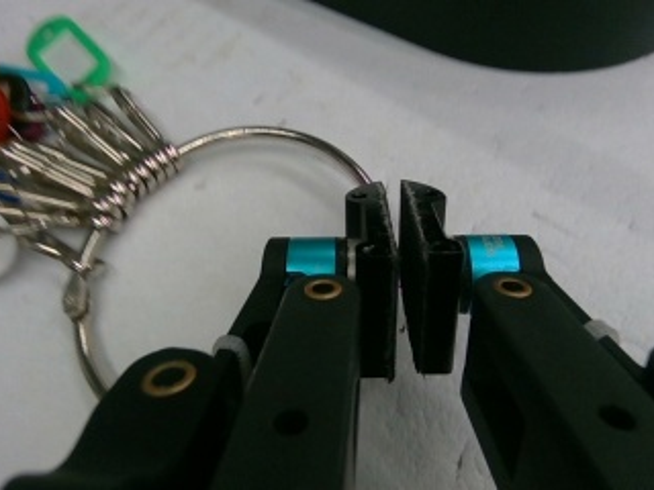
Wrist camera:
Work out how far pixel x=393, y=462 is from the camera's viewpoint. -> roughly 0.096 m
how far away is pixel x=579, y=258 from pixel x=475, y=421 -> roughly 0.062 m
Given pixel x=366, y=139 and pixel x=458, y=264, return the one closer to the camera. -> pixel x=458, y=264
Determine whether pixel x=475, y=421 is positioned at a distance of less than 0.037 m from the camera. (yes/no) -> no
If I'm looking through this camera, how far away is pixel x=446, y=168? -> roughly 0.133 m
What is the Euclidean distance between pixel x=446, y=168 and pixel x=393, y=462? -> roughly 0.083 m
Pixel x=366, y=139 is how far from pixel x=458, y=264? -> roughly 0.071 m
